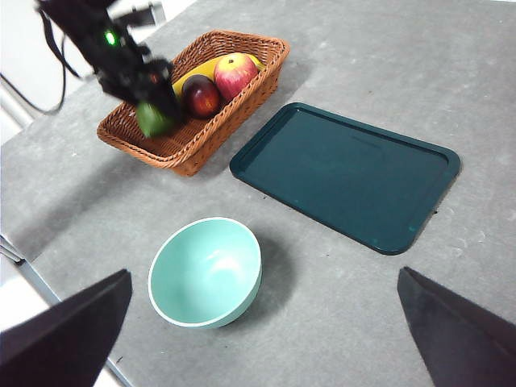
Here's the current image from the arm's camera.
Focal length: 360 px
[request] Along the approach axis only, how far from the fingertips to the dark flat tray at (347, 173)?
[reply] approx. 337 millimeters
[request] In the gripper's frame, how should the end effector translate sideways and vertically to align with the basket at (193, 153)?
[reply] 95 millimeters left; 55 millimeters down
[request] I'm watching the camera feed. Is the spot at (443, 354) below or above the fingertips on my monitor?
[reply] below
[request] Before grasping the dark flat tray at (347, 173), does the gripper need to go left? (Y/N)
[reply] N
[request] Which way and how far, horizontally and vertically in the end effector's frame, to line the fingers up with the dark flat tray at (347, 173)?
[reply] 106 millimeters right; 74 millimeters down
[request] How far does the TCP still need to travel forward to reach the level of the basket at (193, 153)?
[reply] approx. 367 millimeters
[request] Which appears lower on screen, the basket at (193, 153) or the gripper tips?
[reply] the gripper tips
